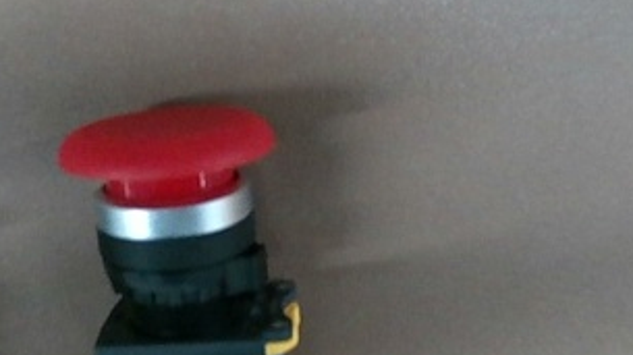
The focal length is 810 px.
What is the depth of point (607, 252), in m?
0.163
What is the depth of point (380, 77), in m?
0.156
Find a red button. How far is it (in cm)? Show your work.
Position in the image: (167, 156)
Edge pixels: (59, 156), (262, 156)
Apparent size = 262 - 59 = 203 px
Physical size ≈ 3.6 cm
Depth = focal length × physical size / apparent size = 810 × 3.6 / 203 = 14.4 cm
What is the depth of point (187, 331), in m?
0.145
